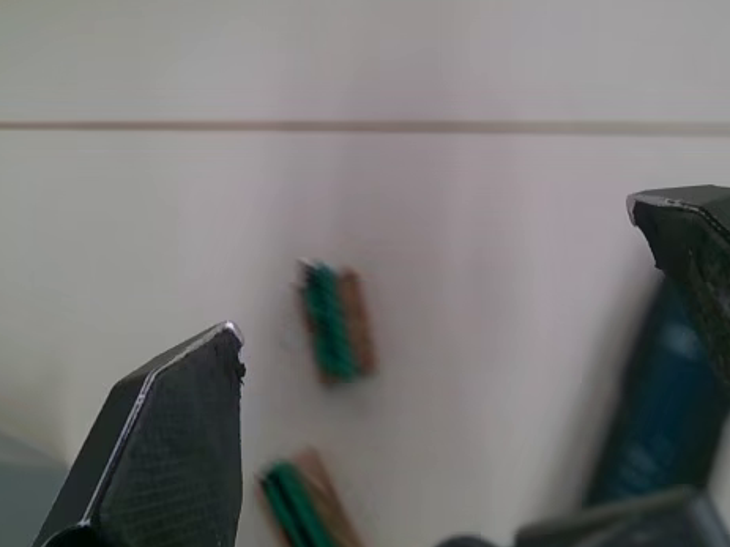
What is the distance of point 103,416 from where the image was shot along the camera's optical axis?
0.08 m

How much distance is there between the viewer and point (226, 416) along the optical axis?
97mm

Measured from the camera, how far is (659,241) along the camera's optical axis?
0.301ft

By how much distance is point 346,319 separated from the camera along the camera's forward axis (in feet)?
0.73

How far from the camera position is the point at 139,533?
0.222 feet

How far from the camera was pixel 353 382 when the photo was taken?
22.4 centimetres

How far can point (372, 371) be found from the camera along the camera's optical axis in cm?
22.5

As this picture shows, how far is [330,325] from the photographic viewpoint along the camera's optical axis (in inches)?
8.71

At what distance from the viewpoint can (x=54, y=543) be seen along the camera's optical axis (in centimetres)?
6.3

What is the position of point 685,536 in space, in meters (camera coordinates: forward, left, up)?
(0.051, -0.027, -0.022)

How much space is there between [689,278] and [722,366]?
0.50 inches

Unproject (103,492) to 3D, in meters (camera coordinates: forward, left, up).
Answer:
(0.066, 0.028, -0.023)

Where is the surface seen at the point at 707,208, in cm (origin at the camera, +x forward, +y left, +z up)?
(7.7, -4.4, 0.8)
